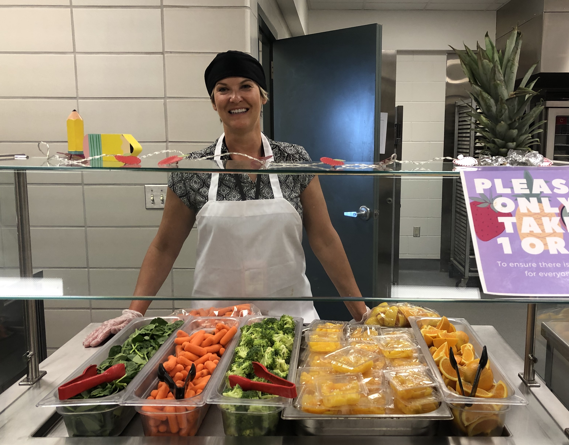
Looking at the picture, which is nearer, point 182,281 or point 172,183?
point 182,281

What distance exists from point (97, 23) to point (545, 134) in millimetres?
3973

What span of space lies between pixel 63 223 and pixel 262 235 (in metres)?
0.51

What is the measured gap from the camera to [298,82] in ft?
11.8

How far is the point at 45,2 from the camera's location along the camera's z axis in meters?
2.75

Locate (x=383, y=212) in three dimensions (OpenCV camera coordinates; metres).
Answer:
(0.38, -0.04, 1.76)

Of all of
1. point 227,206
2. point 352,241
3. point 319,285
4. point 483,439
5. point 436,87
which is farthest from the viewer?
point 436,87

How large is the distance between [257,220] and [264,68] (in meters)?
2.69

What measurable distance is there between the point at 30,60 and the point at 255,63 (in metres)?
1.68

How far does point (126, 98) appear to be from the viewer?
2.80 m

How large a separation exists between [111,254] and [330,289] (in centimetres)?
54

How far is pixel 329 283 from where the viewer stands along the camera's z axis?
1.23 meters

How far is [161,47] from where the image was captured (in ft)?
9.03

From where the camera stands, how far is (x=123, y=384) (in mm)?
1097

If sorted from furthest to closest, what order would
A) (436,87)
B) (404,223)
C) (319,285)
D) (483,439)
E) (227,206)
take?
(436,87)
(404,223)
(227,206)
(319,285)
(483,439)

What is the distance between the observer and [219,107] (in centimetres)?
189

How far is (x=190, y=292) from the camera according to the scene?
110 centimetres

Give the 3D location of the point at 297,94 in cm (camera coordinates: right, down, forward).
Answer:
(11, -100, 361)

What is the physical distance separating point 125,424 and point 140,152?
688mm

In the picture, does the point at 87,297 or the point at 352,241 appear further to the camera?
the point at 352,241

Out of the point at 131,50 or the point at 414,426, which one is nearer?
the point at 414,426

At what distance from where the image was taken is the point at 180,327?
1.38 m

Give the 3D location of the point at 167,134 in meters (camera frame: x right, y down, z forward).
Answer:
(-0.70, -0.53, 2.83)
